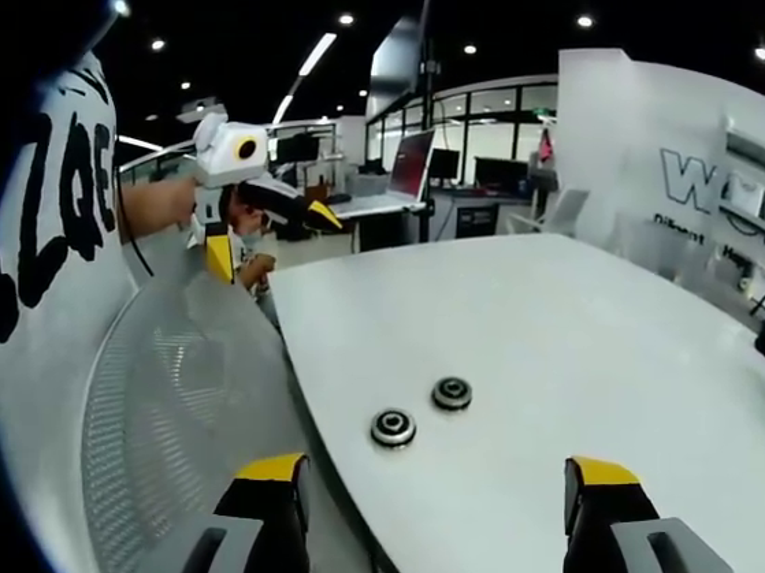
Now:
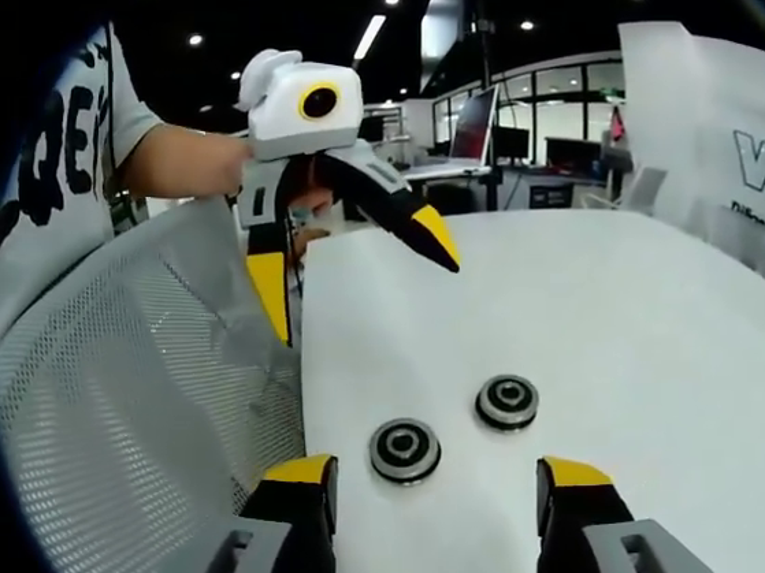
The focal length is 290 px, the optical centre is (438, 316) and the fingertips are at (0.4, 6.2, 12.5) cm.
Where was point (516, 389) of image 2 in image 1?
[457, 385]
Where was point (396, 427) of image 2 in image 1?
[386, 413]
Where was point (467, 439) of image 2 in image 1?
[429, 418]
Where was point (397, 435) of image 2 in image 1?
[389, 417]
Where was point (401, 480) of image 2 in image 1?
[393, 445]
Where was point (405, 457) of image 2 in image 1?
[395, 429]
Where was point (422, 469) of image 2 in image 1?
[406, 437]
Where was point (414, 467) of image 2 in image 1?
[401, 436]
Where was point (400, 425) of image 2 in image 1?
[389, 412]
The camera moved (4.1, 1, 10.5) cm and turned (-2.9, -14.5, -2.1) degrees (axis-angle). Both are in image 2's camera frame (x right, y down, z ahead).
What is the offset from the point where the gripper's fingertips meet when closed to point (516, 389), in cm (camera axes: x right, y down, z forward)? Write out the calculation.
Match in image 1: (457, 385)
Lens distortion: too large to triangulate
Depth by eye ≈ 19.1 cm
Right of the camera ≈ 5.4 cm
Down from the camera ≈ 5.0 cm
From the fingertips = (right, down, depth) - fingertips = (5.4, 5.0, 19.1) - (0.4, 6.2, 12.5) = (5.0, -1.2, 6.6) cm
Would the fingertips close on that exact spot? no
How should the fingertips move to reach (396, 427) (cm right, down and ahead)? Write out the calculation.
Match in image 1: (386, 413)
Lens distortion: small
Without the rotation = (386, 413) rotated by (2.9, 14.5, 2.1) degrees = (457, 395)
Disparity in x = 457 - 396 = 61 px
Pixels from centre = 457 - 438 = 19 px
Depth = (focal length × move right - pixels from centre × move ahead) / disparity = (290 × 4.1 - 19 × 10.5) / 61 = (1189 - 199.5) / 61 = 989.5 / 61 = 16.2 cm
Right of the camera ≈ -2.5 cm
Down from the camera ≈ 6.6 cm
From the fingertips = (right, down, depth) - fingertips = (-2.5, 6.6, 16.2) - (0.4, 6.2, 12.5) = (-2.9, 0.4, 3.7) cm
Would the fingertips close on that exact spot? no
